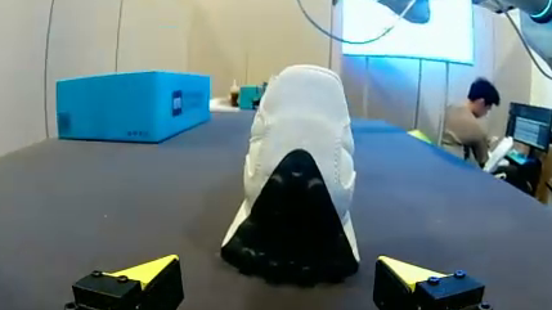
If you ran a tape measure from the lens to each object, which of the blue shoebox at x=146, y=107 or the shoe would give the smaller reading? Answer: The shoe.
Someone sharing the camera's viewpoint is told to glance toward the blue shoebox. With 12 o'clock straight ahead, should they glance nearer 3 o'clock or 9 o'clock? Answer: 9 o'clock.
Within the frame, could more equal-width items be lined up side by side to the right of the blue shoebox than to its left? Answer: Yes.
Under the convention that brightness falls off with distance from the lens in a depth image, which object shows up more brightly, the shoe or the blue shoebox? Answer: The shoe.
